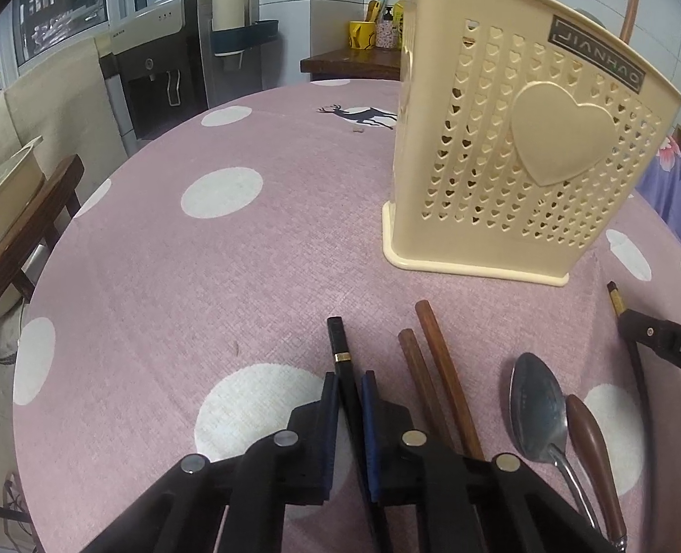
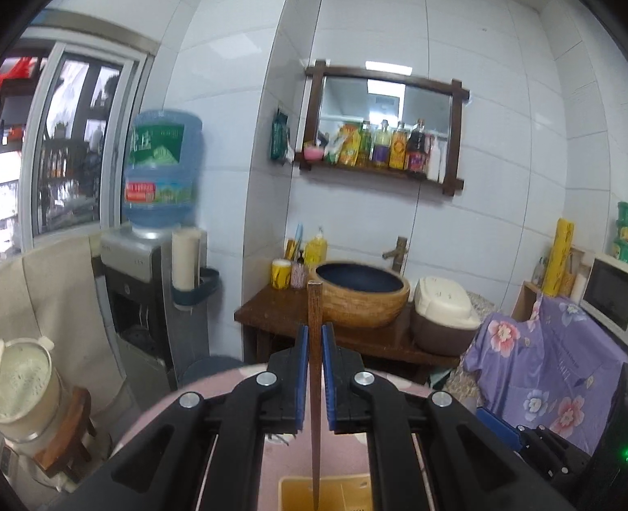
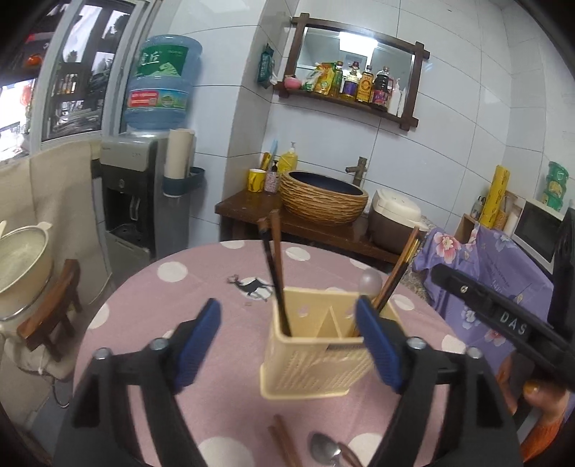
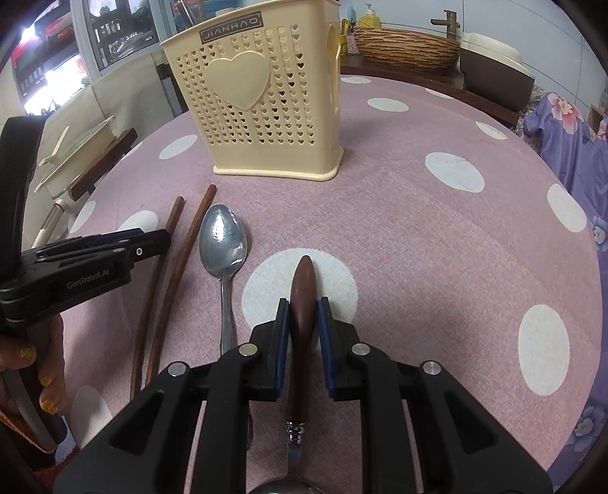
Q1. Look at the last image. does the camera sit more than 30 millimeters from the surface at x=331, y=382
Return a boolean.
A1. true

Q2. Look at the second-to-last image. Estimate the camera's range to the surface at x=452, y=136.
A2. 878 millimeters

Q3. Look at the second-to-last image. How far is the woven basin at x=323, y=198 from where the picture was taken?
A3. 768 millimeters

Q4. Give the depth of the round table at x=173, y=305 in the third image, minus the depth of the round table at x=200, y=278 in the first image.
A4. 187 millimeters

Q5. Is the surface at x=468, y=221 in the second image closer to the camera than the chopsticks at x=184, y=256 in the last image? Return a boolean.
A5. false

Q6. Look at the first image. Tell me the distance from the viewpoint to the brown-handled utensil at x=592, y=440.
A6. 91 millimeters

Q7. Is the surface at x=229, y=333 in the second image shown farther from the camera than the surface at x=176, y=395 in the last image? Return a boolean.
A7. true

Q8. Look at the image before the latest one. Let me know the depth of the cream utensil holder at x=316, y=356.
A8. 191 millimeters

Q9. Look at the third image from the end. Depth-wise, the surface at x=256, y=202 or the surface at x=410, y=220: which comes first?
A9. the surface at x=256, y=202

